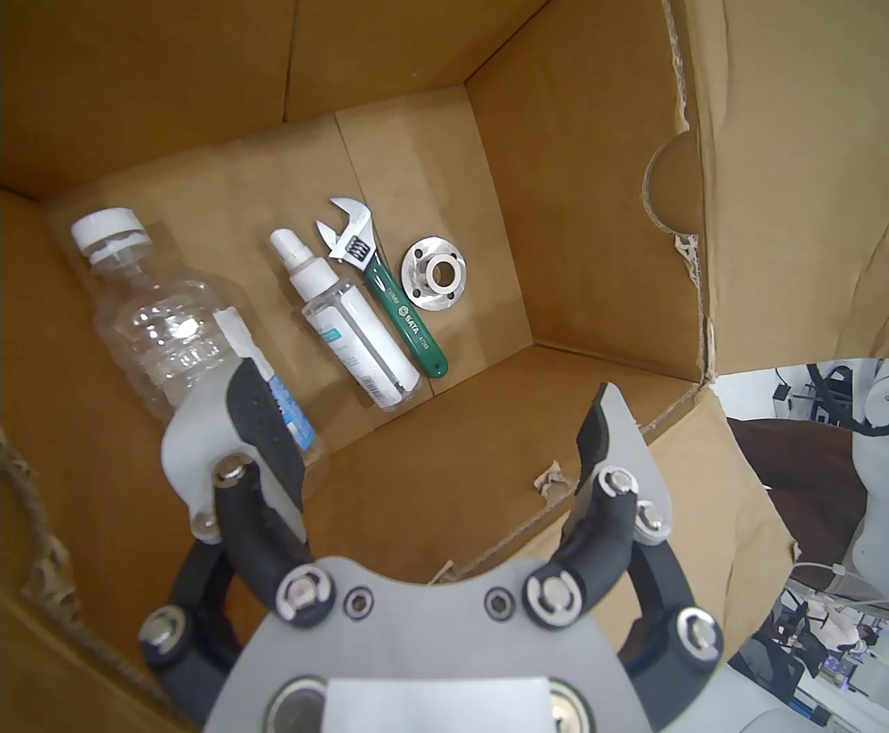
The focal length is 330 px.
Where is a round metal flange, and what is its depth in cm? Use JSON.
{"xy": [433, 266], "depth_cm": 24.2}
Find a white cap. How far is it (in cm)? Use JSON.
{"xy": [310, 273], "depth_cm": 20.2}
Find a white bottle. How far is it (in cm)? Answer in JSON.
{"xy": [337, 312], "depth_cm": 21.1}
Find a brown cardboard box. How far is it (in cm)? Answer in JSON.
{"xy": [519, 148], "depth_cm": 22.3}
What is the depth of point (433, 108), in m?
0.23
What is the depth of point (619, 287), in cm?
20.8
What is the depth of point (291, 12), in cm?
10.9
